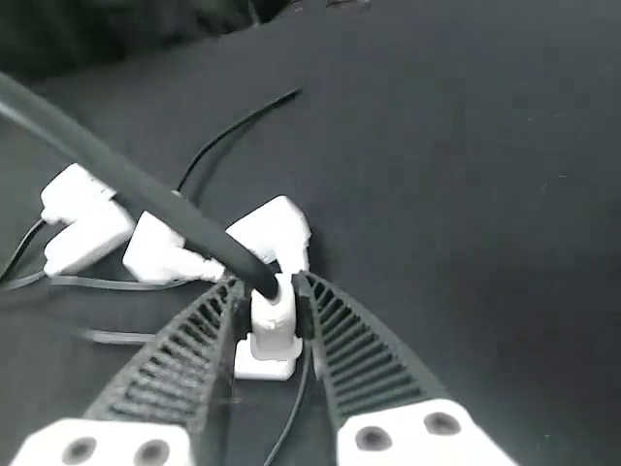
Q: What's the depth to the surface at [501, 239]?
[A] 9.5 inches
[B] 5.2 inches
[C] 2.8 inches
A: [A] 9.5 inches
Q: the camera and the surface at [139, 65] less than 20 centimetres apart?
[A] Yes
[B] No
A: [B] No
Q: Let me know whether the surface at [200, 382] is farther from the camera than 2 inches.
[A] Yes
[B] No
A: [A] Yes
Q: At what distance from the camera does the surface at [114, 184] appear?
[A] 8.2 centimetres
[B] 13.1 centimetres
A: [A] 8.2 centimetres
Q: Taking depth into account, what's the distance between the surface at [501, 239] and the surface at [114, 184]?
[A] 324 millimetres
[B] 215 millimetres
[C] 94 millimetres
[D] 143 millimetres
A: [B] 215 millimetres
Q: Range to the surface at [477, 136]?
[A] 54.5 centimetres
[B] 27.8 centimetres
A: [B] 27.8 centimetres
